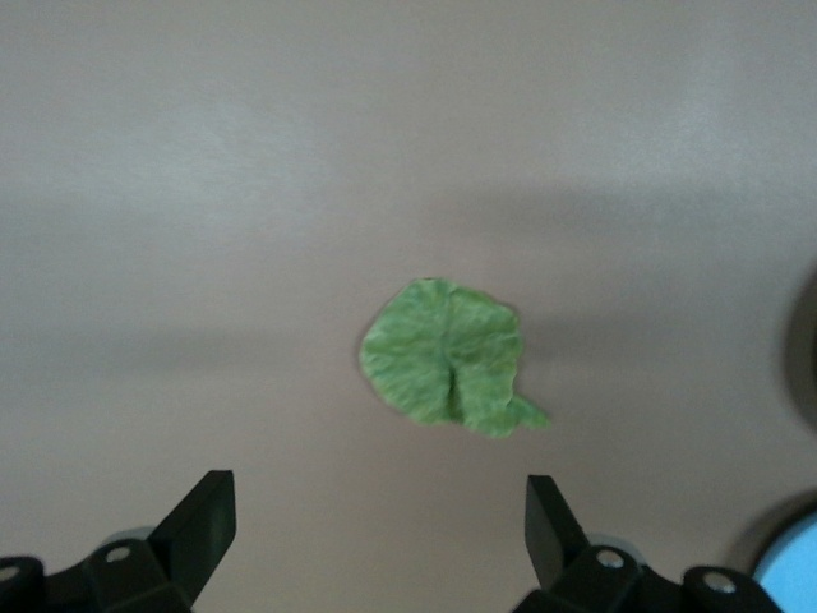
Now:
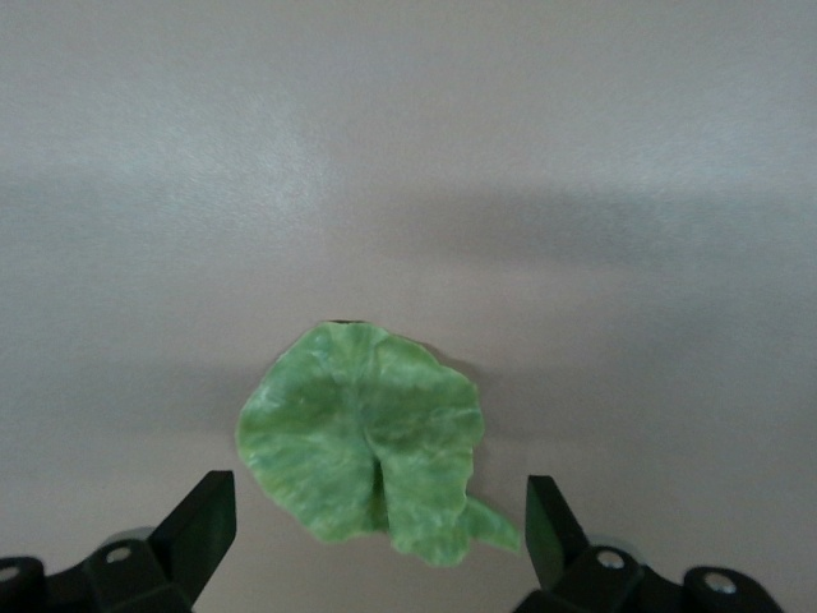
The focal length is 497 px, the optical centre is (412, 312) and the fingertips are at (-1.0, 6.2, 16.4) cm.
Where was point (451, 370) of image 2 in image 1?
[500, 307]
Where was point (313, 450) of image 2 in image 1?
[410, 365]
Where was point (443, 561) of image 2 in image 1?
[498, 435]
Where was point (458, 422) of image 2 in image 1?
[505, 342]
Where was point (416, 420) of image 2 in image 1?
[477, 341]
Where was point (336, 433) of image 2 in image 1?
[425, 353]
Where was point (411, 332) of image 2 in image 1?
[474, 284]
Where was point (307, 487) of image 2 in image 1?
[406, 389]
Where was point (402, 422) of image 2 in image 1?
[469, 343]
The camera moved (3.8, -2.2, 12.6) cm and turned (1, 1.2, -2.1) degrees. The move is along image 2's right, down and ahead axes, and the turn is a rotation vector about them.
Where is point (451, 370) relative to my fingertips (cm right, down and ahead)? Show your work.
Same point in image 1: (500, 307)
Lens distortion: small
Without the rotation = (500, 307) rotated by (-1, -1.2, 2.1) degrees = (489, 319)
Disparity in y = 319 − 370 = -51 px
Pixels from centre = 319 − 312 = 7 px
Depth = (focal length × move down − pixels from centre × move ahead) ÷ disparity = (497 × (-2.2) − 7 × 12.6) ÷ (-51) = (-1093.4 − 88.2) ÷ (-51) = -1181.6 ÷ (-51) = 23.2 cm
Right of the camera = (x − centre x) × depth ÷ focal length = (451 − 412) × 23.2 ÷ 497 = 1.8 cm
Down from the camera = (y − centre y) × depth ÷ focal length = (370 − 312) × 23.2 ÷ 497 = 2.7 cm
From the fingertips = (right, down, depth) − fingertips = (1.8, 2.7, 23.2) − (-1.0, 6.2, 16.4) = (2.8, -3.5, 6.8) cm
Would closing now pinch that exact spot? no
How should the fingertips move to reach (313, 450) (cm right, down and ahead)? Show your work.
Same point in image 1: (410, 365)
Lens distortion: small
Without the rotation = (410, 365) rotated by (-1, -1.2, 2.1) degrees = (397, 374)
Disparity in x = 397 − 313 = 84 px
Pixels from centre = 397 − 412 = -15 px
Depth = (focal length × move right − pixels from centre × move ahead) ÷ disparity = (497 × 3.8 − (-15) × 12.6) ÷ 84 = (1888.6 − (-189)) ÷ 84 = 2077.6 ÷ 84 = 24.7 cm
Right of the camera = (x − centre x) × depth ÷ focal length = (313 − 412) × 24.7 ÷ 497 = -4.9 cm
Down from the camera = (y − centre y) × depth ÷ focal length = (450 − 312) × 24.7 ÷ 497 = 6.9 cm
From the fingertips = (right, down, depth) − fingertips = (-4.9, 6.9, 24.7) − (-1.0, 6.2, 16.4) = (-3.9, 0.7, 8.3) cm
Would closing now pinch that exact spot? no
